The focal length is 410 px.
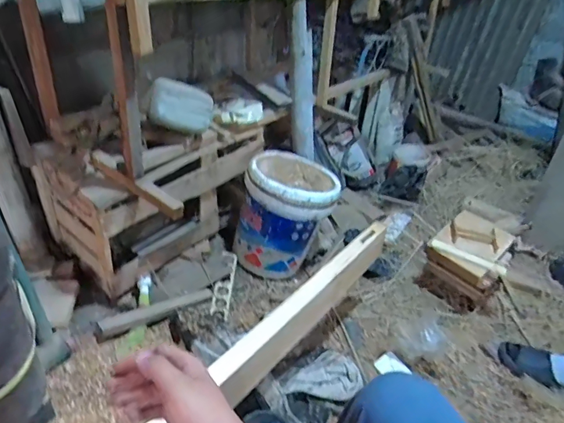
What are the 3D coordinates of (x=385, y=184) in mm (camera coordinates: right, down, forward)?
(501, -131, 1999)

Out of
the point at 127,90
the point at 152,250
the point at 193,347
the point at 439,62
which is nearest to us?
the point at 127,90

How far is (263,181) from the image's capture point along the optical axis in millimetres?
1230

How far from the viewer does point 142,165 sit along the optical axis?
1.020 meters

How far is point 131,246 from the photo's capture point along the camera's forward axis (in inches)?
49.43

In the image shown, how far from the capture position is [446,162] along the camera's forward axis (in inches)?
79.96

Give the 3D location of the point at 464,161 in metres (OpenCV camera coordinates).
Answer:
(0.919, -0.253, 2.086)

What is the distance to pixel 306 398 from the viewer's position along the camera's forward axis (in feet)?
3.185

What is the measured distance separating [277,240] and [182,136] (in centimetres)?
43.7

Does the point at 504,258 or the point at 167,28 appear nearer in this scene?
the point at 504,258

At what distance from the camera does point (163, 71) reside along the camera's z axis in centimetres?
173.0

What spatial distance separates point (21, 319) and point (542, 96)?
2.585 metres

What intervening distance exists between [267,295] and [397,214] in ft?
2.360

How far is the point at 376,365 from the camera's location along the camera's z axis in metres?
1.153

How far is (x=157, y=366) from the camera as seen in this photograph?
39.5 cm

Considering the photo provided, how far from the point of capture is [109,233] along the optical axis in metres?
1.057

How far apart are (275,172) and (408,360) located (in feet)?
2.180

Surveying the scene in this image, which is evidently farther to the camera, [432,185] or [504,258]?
[432,185]

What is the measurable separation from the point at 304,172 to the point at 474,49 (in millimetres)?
1498

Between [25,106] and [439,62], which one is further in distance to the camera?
[439,62]

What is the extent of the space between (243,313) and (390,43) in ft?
4.577

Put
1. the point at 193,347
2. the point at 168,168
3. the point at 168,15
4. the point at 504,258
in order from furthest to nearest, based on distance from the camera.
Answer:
the point at 168,15
the point at 504,258
the point at 168,168
the point at 193,347

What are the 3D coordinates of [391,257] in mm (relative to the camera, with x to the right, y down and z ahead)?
(426, 177, 1609)
